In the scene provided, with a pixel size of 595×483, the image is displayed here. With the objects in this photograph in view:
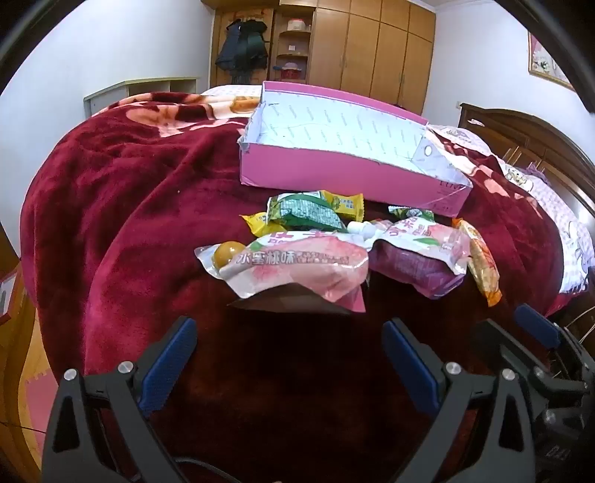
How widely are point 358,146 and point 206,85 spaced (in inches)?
135.11

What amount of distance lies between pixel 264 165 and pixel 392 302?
16.1cm

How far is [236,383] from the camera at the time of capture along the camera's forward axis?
0.343 ft

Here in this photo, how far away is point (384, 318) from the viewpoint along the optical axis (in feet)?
0.449

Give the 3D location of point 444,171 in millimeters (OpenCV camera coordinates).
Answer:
(236, -123, 266)

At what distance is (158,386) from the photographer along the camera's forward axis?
0.064m

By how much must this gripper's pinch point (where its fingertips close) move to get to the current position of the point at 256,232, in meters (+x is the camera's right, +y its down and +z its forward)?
(-0.023, -0.051, 0.045)

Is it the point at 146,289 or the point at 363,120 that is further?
the point at 363,120

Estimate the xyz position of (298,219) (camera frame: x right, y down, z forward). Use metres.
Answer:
(0.008, -0.026, 0.174)

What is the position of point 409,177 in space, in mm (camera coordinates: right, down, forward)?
(125, -78, 199)

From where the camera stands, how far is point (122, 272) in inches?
5.25

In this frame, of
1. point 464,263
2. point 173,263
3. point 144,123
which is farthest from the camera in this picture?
point 144,123

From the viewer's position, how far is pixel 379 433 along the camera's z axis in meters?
0.087

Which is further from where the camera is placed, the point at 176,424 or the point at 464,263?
the point at 464,263

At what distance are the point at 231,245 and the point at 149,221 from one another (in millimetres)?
84

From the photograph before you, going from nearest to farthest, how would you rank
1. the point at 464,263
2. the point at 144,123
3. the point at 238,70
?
the point at 464,263, the point at 144,123, the point at 238,70

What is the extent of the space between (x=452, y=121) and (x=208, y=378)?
2.906m

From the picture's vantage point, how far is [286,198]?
0.185 meters

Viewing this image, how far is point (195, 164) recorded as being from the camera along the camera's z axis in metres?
0.226

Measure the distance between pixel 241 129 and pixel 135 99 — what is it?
0.943 ft

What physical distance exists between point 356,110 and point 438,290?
0.298 metres

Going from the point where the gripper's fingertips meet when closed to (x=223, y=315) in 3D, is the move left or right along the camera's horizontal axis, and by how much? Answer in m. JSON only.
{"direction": "left", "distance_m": 0.037}

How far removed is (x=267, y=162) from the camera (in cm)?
19.9

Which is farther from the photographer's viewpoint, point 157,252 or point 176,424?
point 157,252

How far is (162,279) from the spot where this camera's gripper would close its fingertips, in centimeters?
8.5

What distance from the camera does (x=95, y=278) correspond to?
0.137 metres

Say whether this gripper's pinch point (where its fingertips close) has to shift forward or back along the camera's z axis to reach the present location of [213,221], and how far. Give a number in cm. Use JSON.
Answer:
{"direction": "forward", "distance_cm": 5.8}
